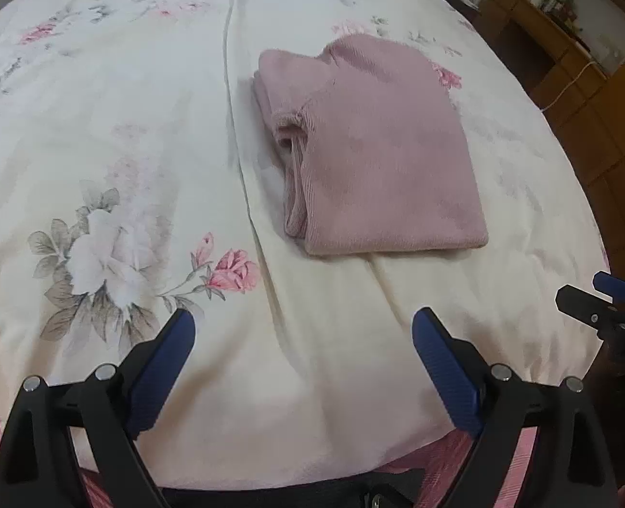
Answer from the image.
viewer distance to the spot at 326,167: 23.7cm
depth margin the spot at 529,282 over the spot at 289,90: 6.5cm
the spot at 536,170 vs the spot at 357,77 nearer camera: the spot at 357,77
